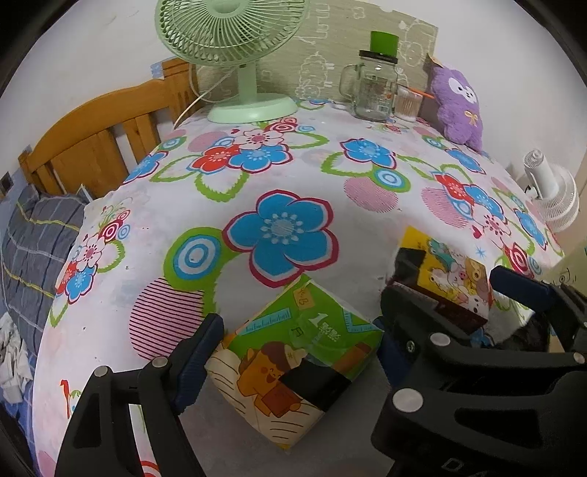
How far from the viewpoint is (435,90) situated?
12.88 inches

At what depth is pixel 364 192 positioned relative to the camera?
198 mm

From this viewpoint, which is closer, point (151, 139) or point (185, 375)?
point (185, 375)

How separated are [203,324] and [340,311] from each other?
64mm

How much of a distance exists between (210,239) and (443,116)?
0.508m

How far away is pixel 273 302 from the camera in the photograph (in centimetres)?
10.5

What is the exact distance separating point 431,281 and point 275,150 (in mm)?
218

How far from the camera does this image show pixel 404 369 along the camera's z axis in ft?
0.216

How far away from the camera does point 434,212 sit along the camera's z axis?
0.617 feet

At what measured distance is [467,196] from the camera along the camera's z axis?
0.215 m

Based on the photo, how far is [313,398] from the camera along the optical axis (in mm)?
76

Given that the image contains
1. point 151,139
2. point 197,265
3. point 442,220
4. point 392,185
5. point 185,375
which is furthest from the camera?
point 151,139

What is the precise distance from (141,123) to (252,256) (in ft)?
1.846

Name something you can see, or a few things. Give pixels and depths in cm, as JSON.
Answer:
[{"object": "green pack", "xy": [294, 356], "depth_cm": 8.6}, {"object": "desk", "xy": [367, 228], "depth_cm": 17.0}]

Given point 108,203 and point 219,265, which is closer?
point 219,265

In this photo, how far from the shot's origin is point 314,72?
14.96 inches

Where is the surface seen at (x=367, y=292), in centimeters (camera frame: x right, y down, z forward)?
(4.5, 2.3, 13.5)

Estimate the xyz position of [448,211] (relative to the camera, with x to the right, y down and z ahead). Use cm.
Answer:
(15.6, -4.5, 19.0)
